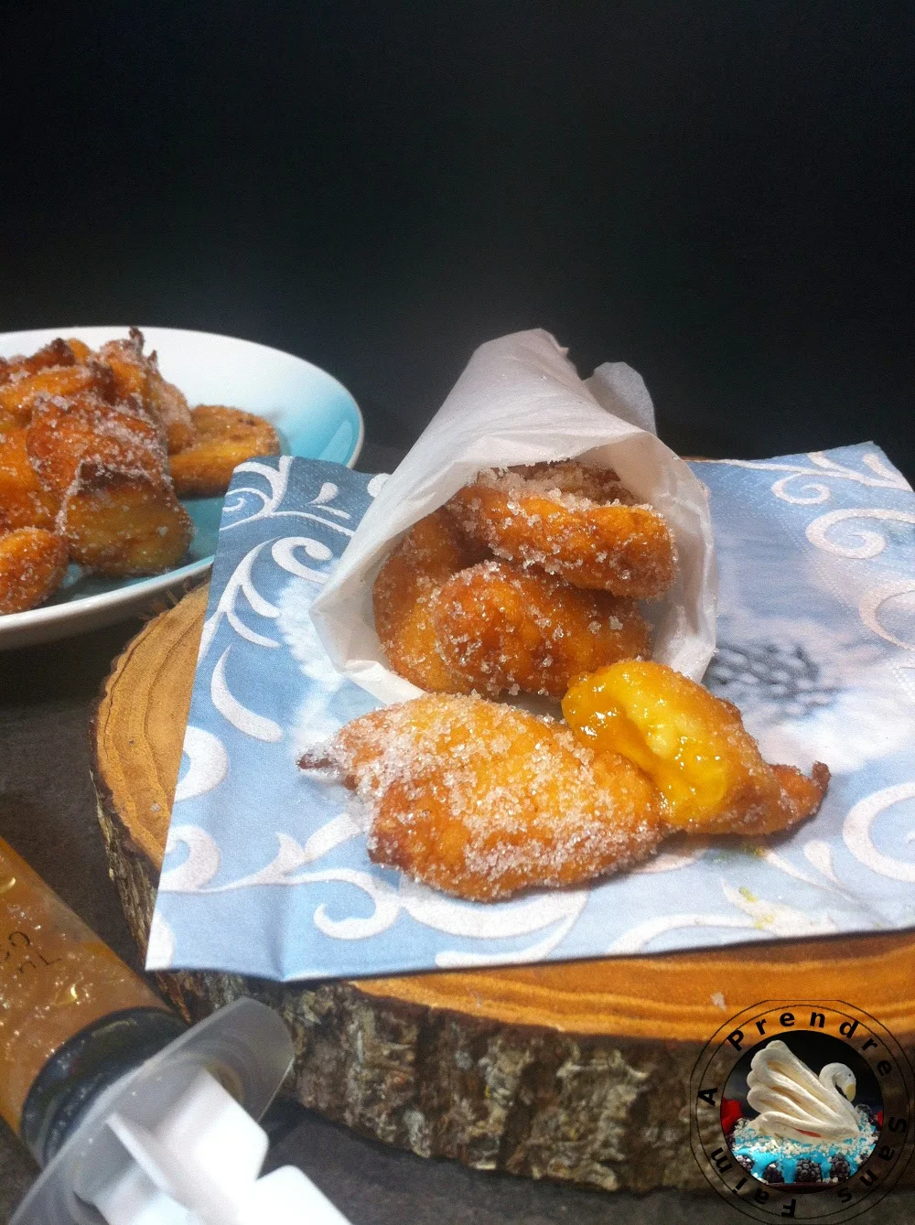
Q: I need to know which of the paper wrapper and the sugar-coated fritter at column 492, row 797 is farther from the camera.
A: The paper wrapper
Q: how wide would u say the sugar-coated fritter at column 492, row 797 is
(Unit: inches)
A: ~1.6 inches
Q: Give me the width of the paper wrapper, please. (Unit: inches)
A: ~3.8 inches
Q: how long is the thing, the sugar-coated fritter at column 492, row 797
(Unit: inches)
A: ~3.0 inches
